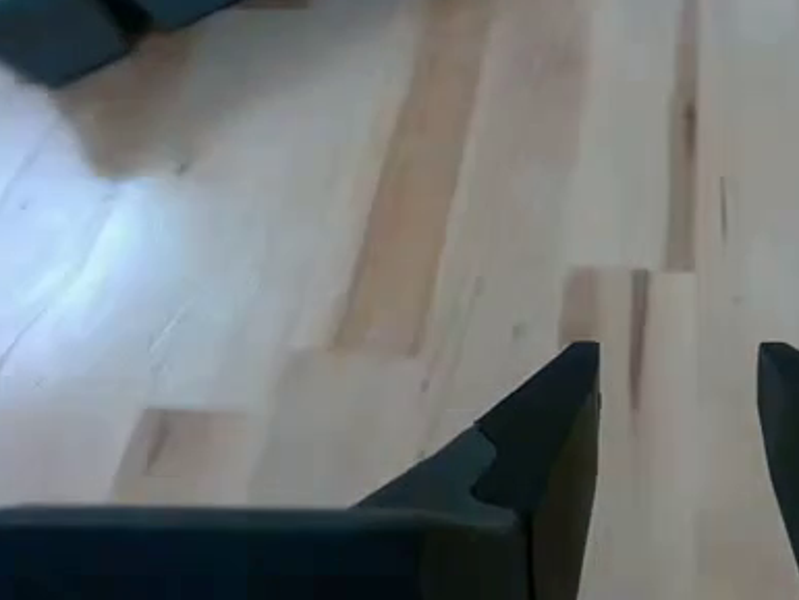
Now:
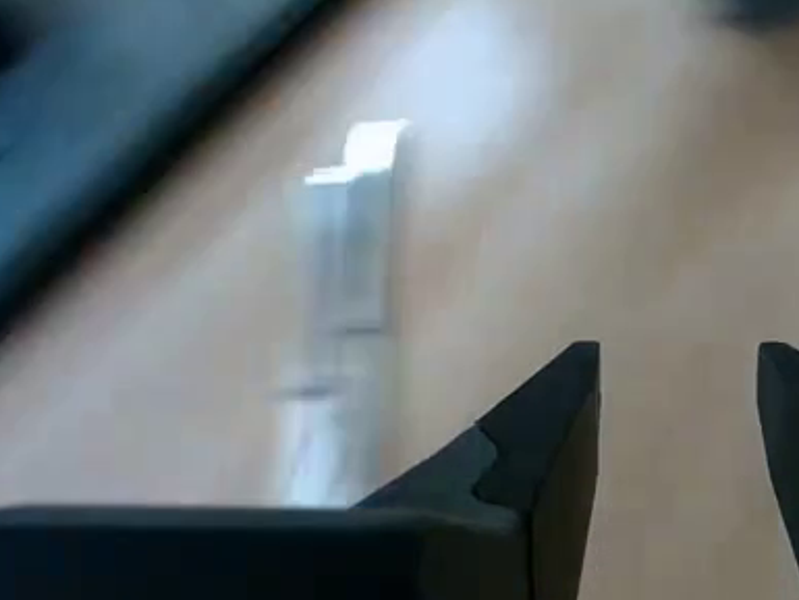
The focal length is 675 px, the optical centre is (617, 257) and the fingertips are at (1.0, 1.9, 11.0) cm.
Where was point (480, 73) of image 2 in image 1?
out of view
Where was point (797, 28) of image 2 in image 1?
[104, 67]
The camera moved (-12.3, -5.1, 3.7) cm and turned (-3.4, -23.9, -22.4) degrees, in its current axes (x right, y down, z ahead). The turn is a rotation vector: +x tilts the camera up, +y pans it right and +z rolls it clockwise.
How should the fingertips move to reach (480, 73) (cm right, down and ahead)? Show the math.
Match in image 1: out of view, so can't triangulate
Depth ≈ 33.2 cm
Right of the camera = (x - centre x) × depth / focal length = (480 - 617) × 33.2 / 675 = -6.7 cm
Down from the camera = (y - centre y) × depth / focal length = (73 - 257) × 33.2 / 675 = -9.1 cm
Offset = (right, down, depth) - fingertips = (-6.7, -9.1, 33.2) - (1.0, 1.9, 11.0) = (-7.7, -11.0, 22.2) cm
If I closed now, would that point be between the fingertips? no
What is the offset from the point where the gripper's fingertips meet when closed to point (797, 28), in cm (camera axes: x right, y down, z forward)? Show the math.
Match in image 1: (104, 67)
Lens distortion: small
Corrected for the turn = (104, 67) rotated by (3.4, 23.9, 22.4) degrees = (540, -48)
Disparity in x = 540 - 797 = -257 px
Pixels from centre = 540 - 617 = -77 px
Depth = (focal length × move right - pixels from centre × move ahead) / disparity = (675 × (-12.3) - (-77) × 3.7) / (-257) = (-8302.5 - (-284.9)) / (-257) = -8017.6 / (-257) = 31.2 cm
Right of the camera = (x - centre x) × depth / focal length = (797 - 617) × 31.2 / 675 = 8.3 cm
Down from the camera = (y - centre y) × depth / focal length = (28 - 257) × 31.2 / 675 = -10.6 cm
Offset = (right, down, depth) - fingertips = (8.3, -10.6, 31.2) - (1.0, 1.9, 11.0) = (7.3, -12.5, 20.2) cm
If I closed now, would that point be between the fingertips? no
